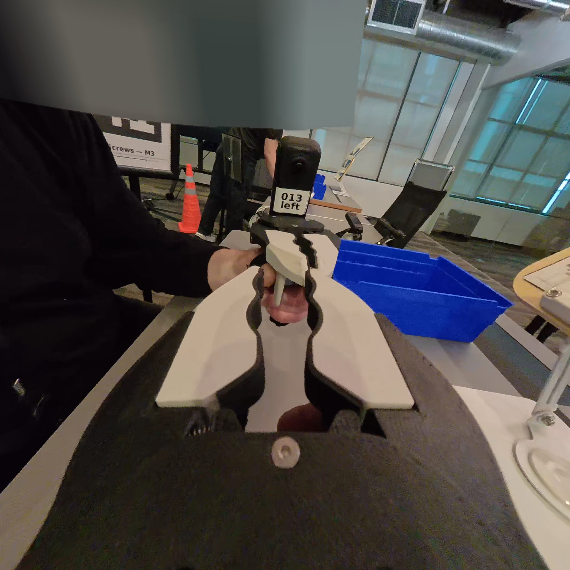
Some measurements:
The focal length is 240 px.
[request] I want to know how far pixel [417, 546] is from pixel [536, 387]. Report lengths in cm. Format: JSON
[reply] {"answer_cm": 53.5}
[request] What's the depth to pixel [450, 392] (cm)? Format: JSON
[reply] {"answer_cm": 6.6}
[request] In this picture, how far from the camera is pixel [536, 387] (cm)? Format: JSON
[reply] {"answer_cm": 38.8}
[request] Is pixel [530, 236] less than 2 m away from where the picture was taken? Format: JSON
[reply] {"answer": false}
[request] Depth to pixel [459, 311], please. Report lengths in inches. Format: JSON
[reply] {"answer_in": 16.1}
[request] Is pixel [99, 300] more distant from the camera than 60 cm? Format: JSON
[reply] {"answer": false}
